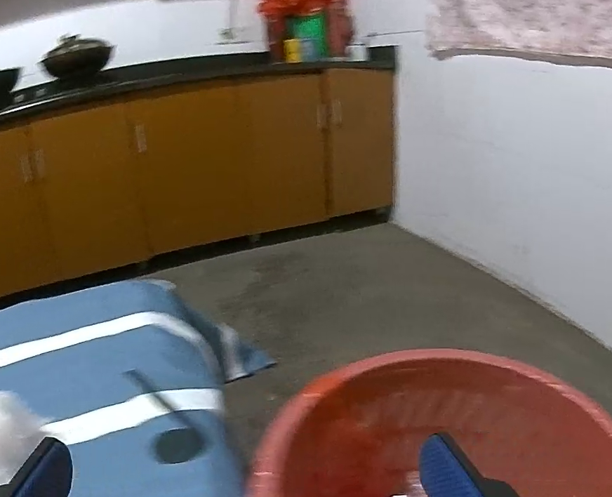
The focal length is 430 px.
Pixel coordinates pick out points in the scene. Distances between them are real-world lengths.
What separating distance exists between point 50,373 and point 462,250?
166.4 cm

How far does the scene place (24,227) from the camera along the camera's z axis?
53.60 inches

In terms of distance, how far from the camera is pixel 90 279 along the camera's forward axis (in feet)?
5.219

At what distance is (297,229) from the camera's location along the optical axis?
2.019 metres

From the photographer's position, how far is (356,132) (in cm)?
186.6

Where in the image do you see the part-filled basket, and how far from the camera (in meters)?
(564, 415), 0.289 meters

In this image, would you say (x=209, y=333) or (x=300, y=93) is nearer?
(x=209, y=333)

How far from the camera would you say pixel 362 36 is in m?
1.992

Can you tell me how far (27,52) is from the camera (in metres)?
1.566

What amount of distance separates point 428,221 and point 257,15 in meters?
1.337

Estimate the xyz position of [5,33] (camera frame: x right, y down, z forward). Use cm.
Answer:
(-132.2, -108.6, 148.1)

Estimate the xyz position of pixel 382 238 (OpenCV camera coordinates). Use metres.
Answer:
(0.347, -0.052, 1.962)

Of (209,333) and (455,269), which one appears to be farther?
(455,269)

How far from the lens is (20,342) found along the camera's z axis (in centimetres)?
36.1

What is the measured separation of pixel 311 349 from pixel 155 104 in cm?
102.5

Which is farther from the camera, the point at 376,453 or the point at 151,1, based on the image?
the point at 151,1

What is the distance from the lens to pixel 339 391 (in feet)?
1.007

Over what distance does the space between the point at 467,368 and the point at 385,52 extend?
1.842 meters
